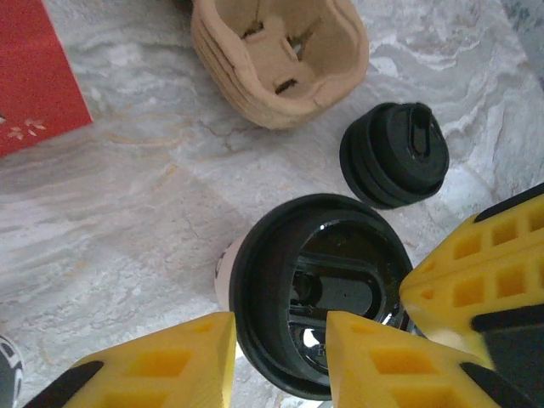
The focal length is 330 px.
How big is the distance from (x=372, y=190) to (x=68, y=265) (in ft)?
0.740

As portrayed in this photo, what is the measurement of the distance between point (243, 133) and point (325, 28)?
0.312 feet

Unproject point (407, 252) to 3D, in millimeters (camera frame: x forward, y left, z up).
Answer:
(306, -121, -44)

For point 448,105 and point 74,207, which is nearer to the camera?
point 74,207

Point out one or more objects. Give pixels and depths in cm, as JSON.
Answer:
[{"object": "brown carrier", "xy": [280, 59], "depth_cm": 24.9}, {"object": "coffee", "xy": [319, 290], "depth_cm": 13.1}]

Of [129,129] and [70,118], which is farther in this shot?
[129,129]

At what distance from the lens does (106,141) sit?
223 millimetres

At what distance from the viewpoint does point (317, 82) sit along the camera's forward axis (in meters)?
0.213

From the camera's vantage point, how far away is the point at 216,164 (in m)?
0.250

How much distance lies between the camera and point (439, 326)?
0.319 feet

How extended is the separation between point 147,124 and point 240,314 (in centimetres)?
16.2

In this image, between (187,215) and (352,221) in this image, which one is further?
(187,215)

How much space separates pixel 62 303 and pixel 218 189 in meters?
0.123

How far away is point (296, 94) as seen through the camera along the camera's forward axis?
216mm

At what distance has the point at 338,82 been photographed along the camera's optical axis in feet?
0.703

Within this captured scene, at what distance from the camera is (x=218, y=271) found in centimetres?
22.7

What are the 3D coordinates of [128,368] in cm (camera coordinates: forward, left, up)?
(6.2, 2.8, -3.1)

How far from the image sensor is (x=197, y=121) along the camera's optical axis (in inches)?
9.79
